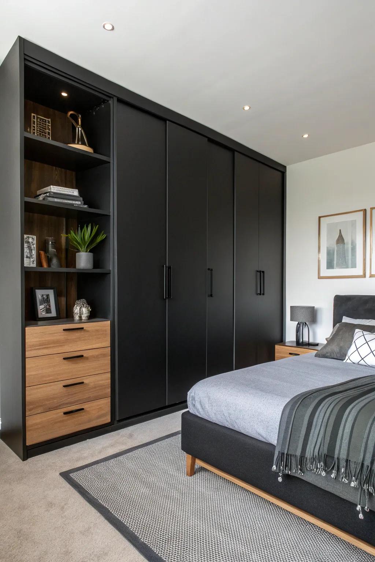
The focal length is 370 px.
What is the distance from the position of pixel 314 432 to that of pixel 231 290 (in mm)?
2420

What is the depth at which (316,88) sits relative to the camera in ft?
9.55

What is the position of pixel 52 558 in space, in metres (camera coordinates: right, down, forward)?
(-0.55, 1.13, 1.50)

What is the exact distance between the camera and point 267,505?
1866 mm

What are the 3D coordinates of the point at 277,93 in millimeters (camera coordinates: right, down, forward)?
(734, -1523, 3006)

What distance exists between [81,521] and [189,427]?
2.29ft

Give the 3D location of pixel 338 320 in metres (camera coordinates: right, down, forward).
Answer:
(1.60, 0.42, 3.93)

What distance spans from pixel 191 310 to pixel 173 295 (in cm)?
27

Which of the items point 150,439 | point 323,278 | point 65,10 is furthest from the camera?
point 323,278

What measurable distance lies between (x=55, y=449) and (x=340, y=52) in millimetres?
3276

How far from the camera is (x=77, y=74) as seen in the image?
262 cm

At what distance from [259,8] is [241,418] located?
224 cm

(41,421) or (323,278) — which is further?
(323,278)

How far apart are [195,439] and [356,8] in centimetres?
259

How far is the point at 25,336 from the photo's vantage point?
7.72ft

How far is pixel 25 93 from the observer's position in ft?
9.06

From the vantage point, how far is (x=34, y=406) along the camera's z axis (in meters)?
2.40

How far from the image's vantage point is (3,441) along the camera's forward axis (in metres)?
2.65

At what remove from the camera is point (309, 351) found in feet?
13.0

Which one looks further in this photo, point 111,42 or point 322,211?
point 322,211

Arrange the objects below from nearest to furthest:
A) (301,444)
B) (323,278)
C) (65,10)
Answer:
(301,444) → (65,10) → (323,278)

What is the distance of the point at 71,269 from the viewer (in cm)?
264
